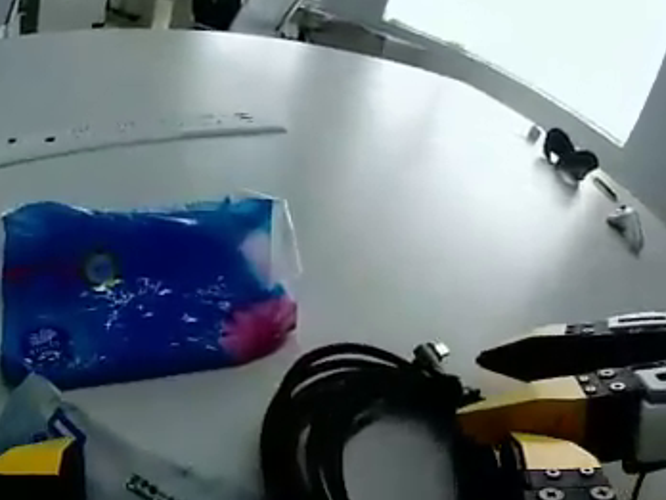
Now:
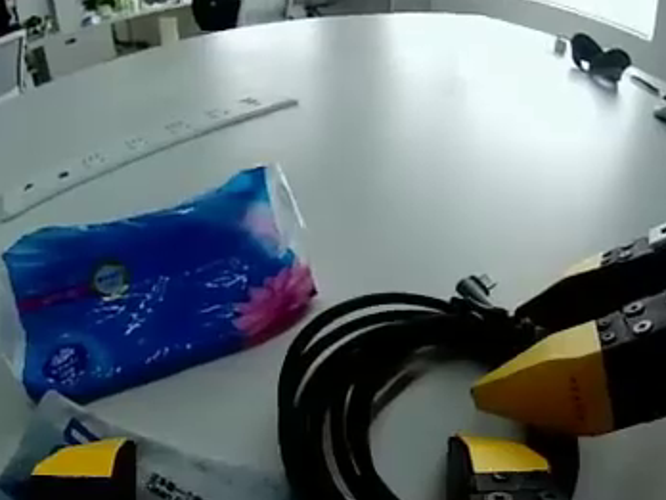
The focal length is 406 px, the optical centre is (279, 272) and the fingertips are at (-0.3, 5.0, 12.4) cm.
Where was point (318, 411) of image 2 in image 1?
[294, 439]
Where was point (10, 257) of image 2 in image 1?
[8, 222]
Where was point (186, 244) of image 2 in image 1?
[182, 253]
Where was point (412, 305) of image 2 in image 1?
[382, 360]
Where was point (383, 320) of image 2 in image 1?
[357, 366]
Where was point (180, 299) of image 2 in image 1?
[168, 306]
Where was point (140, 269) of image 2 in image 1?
[134, 266]
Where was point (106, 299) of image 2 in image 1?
[94, 289]
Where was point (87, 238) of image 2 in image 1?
[87, 222]
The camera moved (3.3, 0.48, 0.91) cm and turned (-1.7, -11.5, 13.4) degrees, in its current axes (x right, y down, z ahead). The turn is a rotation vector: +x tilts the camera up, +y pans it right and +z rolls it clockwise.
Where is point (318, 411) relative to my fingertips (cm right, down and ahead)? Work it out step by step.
Match in image 1: (294, 439)
Lens distortion: small
Corrected for the turn = (294, 439) rotated by (1.7, 11.5, -13.4) degrees = (414, 413)
Parallax in x = 414 - 318 = 96 px
Pixels from centre = 414 - 279 = 135 px
Depth = (focal length · move right - pixels from centre · move ahead) / parallax = (406 · 3.3 - 135 · 0.91) / 96 = (1339.8 - 122.85) / 96 = 1216.95 / 96 = 12.7 cm
Right of the camera ≈ 1.3 cm
Down from the camera ≈ 4.6 cm
From the fingertips = (right, down, depth) - fingertips = (1.3, 4.6, 12.7) - (-0.3, 5.0, 12.4) = (1.6, -0.4, 0.3) cm
Between the fingers? yes
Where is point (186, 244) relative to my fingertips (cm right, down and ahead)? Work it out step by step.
Match in image 1: (182, 253)
Lens distortion: small
Corrected for the turn = (182, 253) rotated by (1.7, 11.5, -13.4) degrees = (261, 255)
Parallax in x = 261 - 186 = 75 px
Pixels from centre = 261 - 279 = -18 px
Depth = (focal length · move right - pixels from centre · move ahead) / parallax = (406 · 3.3 - (-18) · 0.91) / 75 = (1339.8 - (-16.38)) / 75 = 1356.18 / 75 = 18.1 cm
Right of the camera = (x - centre x) · depth / focal length = (186 - 279) · 18.1 / 406 = -4.1 cm
Down from the camera = (y - centre y) · depth / focal length = (244 - 272) · 18.1 / 406 = -1.2 cm
From the fingertips = (right, down, depth) - fingertips = (-4.1, -1.2, 18.1) - (-0.3, 5.0, 12.4) = (-3.8, -6.2, 5.7) cm
Between the fingers? no
